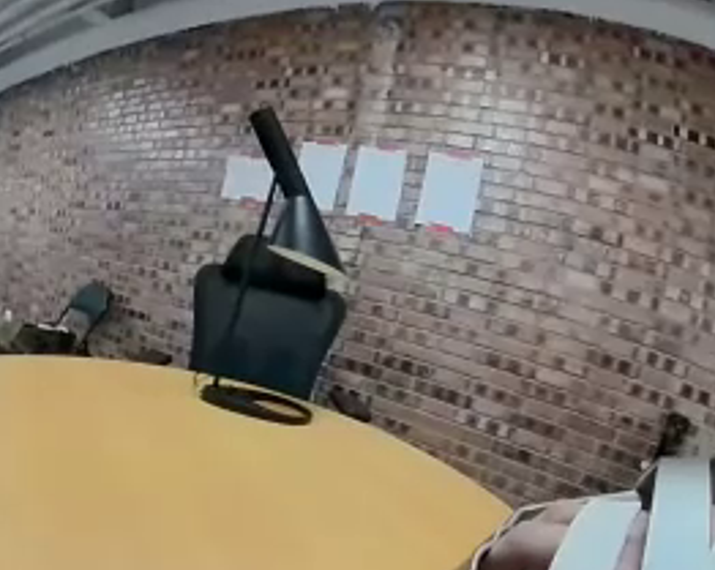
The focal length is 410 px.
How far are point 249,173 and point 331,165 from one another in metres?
0.418

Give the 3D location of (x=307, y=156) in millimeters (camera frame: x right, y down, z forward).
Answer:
(-212, -591, 1935)

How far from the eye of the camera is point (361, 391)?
1.717 metres

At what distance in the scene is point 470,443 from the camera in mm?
1577

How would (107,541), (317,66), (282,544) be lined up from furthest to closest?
(317,66), (282,544), (107,541)

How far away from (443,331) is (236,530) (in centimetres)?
142.7

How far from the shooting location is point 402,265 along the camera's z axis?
174.7 centimetres

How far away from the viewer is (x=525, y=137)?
5.555 ft

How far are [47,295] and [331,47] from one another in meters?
2.363

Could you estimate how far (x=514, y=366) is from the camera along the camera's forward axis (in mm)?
1581

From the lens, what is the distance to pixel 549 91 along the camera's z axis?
5.550ft

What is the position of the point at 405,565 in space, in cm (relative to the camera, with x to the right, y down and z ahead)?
(6.0, 26.0, 34.2)

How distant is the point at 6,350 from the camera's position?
237.8cm

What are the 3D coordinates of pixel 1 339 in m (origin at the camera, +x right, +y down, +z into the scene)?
(-2.736, 0.274, 2.434)

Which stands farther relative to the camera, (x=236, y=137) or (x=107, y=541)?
(x=236, y=137)

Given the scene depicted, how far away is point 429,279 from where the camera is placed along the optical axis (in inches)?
67.33

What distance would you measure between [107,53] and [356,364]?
2683 mm

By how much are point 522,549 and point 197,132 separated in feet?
7.824

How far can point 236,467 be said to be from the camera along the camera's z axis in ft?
1.462

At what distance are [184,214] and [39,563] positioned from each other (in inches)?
83.52

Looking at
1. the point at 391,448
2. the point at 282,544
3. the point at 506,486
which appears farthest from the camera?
the point at 506,486

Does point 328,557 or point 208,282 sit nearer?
point 328,557

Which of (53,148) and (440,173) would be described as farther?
(53,148)
